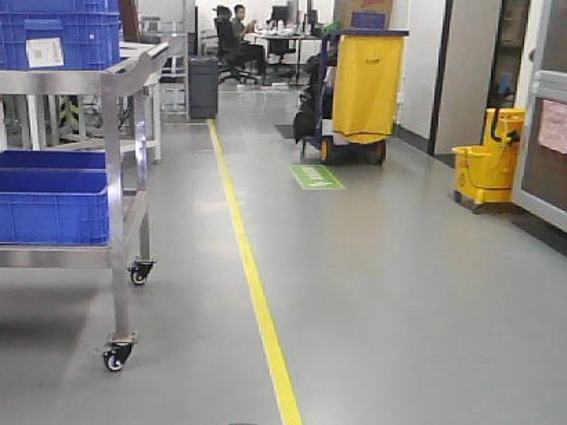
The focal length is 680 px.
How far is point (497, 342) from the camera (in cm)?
239.7
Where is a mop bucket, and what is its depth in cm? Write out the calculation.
Pixel: (481, 172)
Opposite edges: (477, 205), (493, 108)
Apparent span = sqrt((493 - 477)^2 + (205 - 108)^2) = 98 px
Physical span ≈ 53.1 cm
Depth = focal length * physical span / apparent span = 680 * 53.1 / 98 = 368.4 cm
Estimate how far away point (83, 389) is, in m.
2.041
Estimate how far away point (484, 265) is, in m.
3.123
